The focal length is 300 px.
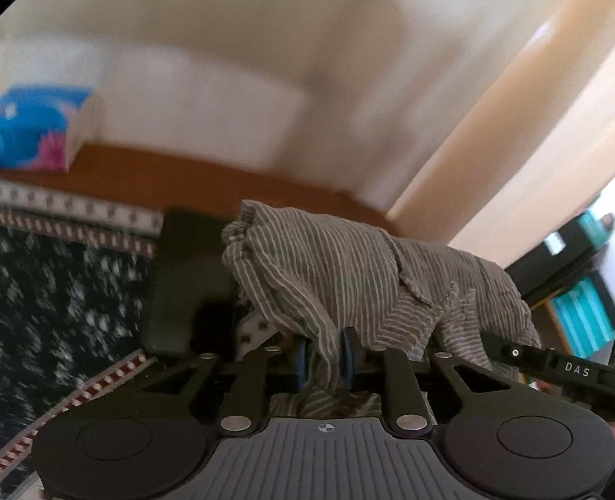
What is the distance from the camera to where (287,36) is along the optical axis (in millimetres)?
263

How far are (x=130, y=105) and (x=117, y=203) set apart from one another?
139 mm

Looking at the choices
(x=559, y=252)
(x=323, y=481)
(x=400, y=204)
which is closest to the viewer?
(x=323, y=481)

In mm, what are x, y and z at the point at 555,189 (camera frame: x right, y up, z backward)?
(495, 131, -435)

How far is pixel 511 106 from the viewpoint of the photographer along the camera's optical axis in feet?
0.978

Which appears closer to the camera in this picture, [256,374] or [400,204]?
[256,374]

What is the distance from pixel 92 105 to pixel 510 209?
644mm

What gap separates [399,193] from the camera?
483mm

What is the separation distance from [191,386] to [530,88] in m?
0.459

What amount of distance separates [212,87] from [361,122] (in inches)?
7.99

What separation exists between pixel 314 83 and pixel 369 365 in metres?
0.330

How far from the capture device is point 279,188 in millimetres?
363

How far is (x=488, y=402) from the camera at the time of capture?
57 millimetres

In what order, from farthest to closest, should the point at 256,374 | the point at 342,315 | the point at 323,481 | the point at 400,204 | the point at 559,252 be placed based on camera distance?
the point at 559,252 → the point at 400,204 → the point at 342,315 → the point at 256,374 → the point at 323,481

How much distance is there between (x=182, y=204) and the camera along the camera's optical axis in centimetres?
26.9

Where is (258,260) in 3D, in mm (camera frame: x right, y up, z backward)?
(-21, -5, -131)

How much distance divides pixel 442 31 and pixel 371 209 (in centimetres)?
29.7

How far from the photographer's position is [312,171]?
0.433 m

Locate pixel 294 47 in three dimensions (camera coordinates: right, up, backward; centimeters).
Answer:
(-1.7, 22.5, -27.6)

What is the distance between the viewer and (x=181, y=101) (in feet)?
0.976

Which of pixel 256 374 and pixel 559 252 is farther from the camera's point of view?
pixel 559 252

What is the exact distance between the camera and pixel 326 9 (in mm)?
241

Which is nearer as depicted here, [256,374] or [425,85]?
[256,374]
